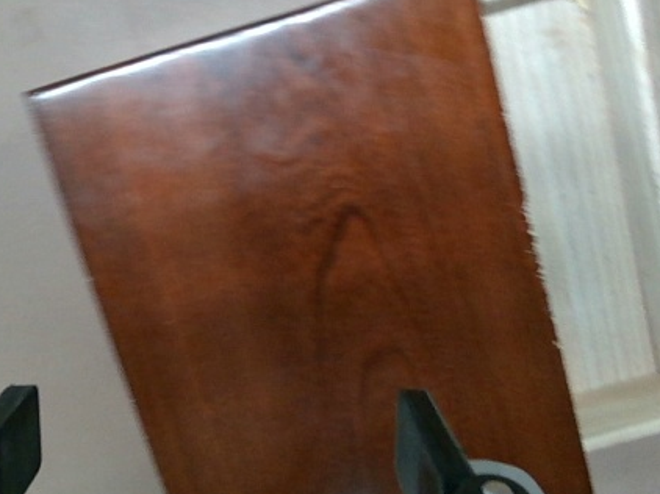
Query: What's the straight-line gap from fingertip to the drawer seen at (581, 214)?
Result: 37.3 cm
